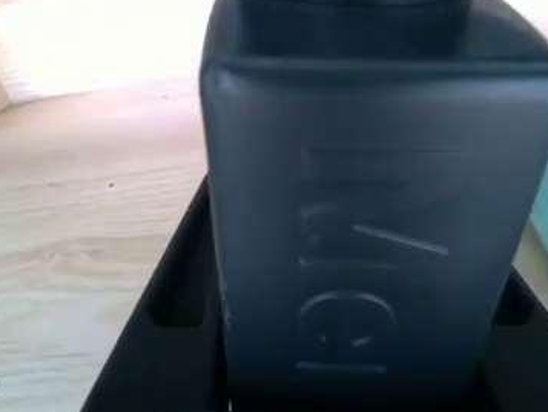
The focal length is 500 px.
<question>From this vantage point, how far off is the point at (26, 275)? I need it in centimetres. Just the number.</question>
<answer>25.9</answer>
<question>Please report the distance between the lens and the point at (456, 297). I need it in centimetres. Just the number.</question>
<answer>6.5</answer>
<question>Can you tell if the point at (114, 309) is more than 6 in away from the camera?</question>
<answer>yes</answer>
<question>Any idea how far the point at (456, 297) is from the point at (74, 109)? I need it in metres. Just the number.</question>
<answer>0.395</answer>
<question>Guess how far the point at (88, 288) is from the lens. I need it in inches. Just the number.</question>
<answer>9.5</answer>
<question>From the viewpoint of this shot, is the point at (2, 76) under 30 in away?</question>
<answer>yes</answer>
